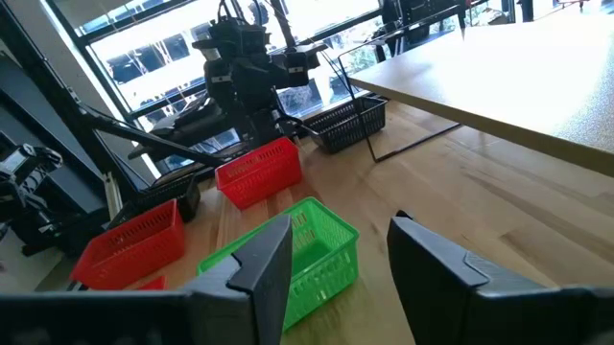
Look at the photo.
1. To put the red basket at x=263, y=172 at the green basket at x=324, y=260, which way in the frame must it move? Answer with up or down.
down
2. Based on the image, should the gripper go left or right to approach the red basket at x=263, y=172?
left
3. Would a robot that picked up the red basket at x=263, y=172 and carried it to the green basket at x=324, y=260 need to move it farther from the camera or closer to the camera?
closer
